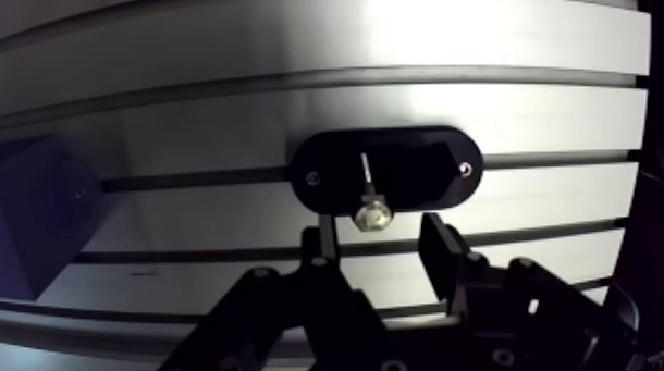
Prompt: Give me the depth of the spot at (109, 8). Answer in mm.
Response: ~193 millimetres

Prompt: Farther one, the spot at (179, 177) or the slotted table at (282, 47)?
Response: the spot at (179, 177)

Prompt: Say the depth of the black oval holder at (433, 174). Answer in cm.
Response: ~19.7 centimetres

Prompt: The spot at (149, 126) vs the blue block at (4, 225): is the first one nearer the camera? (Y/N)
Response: N

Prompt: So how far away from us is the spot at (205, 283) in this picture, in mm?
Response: ~251 millimetres

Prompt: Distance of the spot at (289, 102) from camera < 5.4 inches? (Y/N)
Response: N

